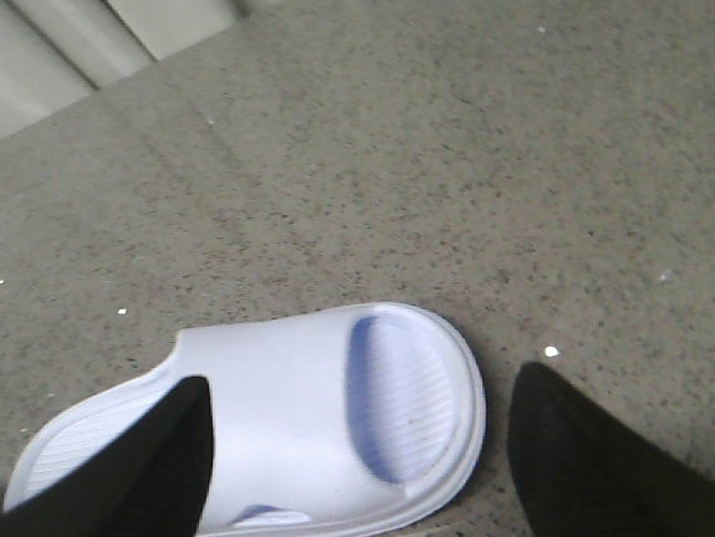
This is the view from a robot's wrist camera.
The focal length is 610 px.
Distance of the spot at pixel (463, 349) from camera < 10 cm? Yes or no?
no
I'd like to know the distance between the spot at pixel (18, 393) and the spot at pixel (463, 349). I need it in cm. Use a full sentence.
The vector from the spot at pixel (18, 393) to the spot at pixel (463, 349) has a length of 30.2 cm.
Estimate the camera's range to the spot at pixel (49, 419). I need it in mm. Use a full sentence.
From where the picture was taken, the spot at pixel (49, 419) is about 367 mm away.
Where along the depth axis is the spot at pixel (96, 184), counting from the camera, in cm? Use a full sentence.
From the viewpoint of this photo, the spot at pixel (96, 184) is 50.5 cm away.
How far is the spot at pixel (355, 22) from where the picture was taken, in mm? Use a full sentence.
The spot at pixel (355, 22) is at a depth of 470 mm.
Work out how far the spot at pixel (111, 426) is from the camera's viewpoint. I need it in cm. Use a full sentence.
From where the picture was taken, the spot at pixel (111, 426) is about 30.9 cm away.
